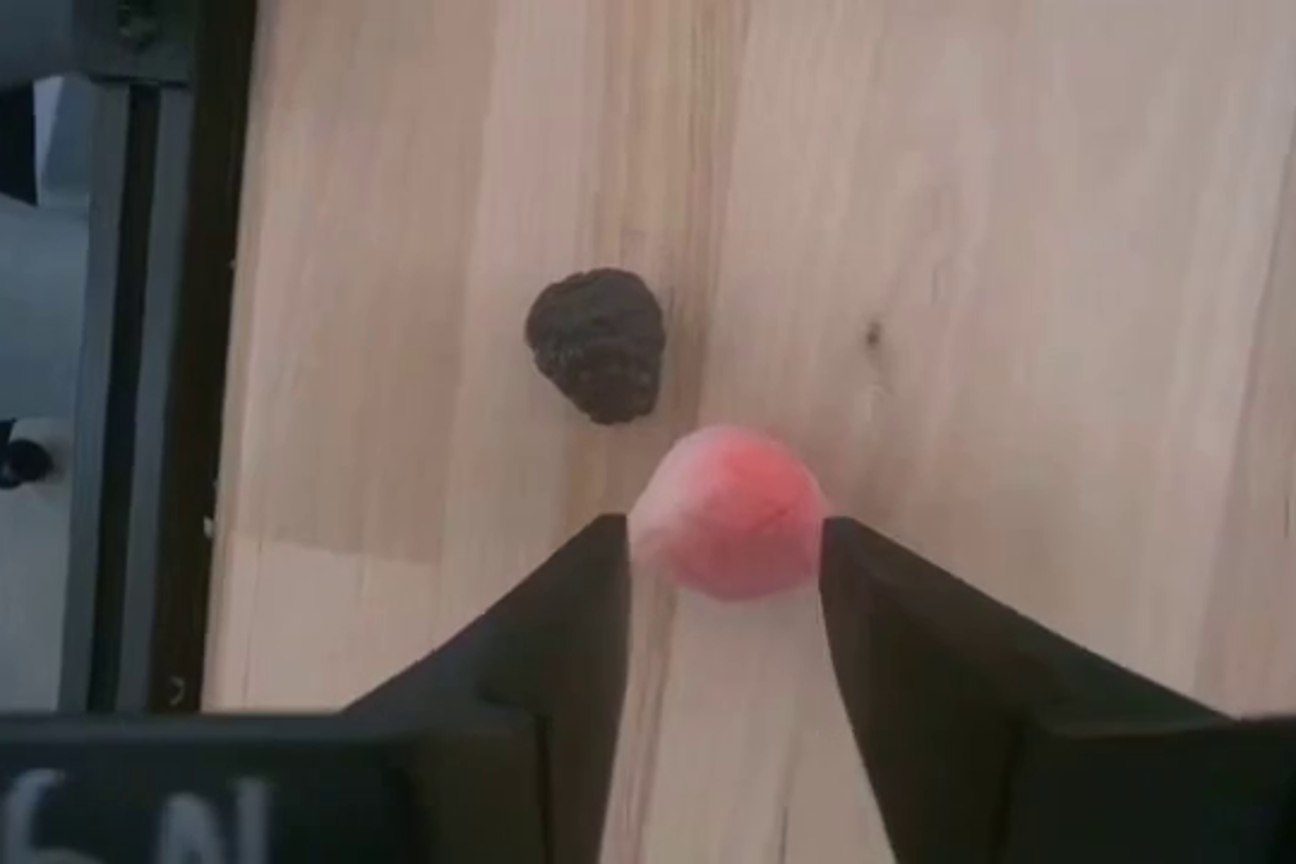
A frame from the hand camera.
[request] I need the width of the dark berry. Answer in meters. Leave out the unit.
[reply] 0.022
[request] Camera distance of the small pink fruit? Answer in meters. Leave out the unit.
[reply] 0.121
